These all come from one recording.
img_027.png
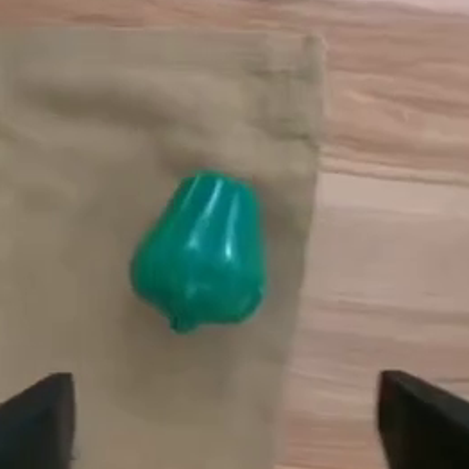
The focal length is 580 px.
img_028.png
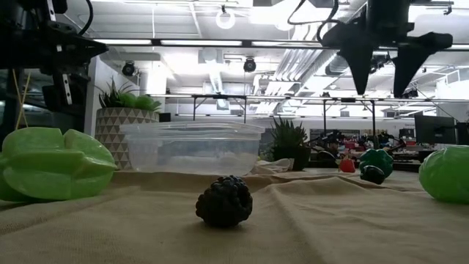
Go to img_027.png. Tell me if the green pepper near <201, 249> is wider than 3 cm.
yep
